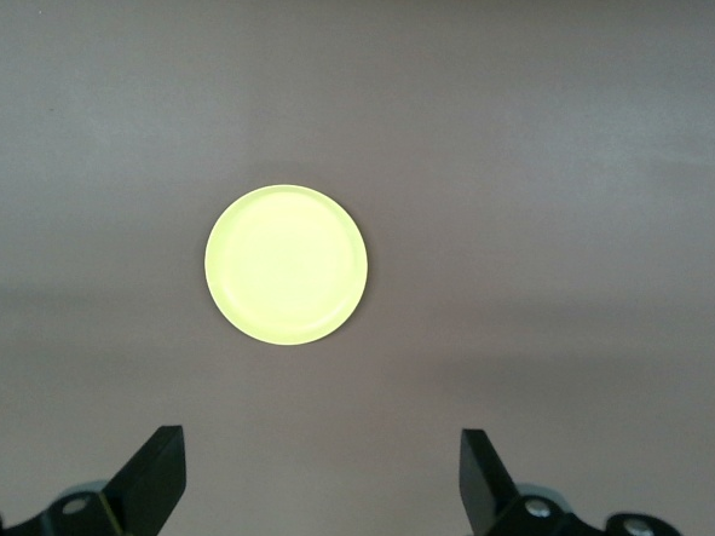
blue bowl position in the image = Not in frame.
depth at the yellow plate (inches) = 21.5
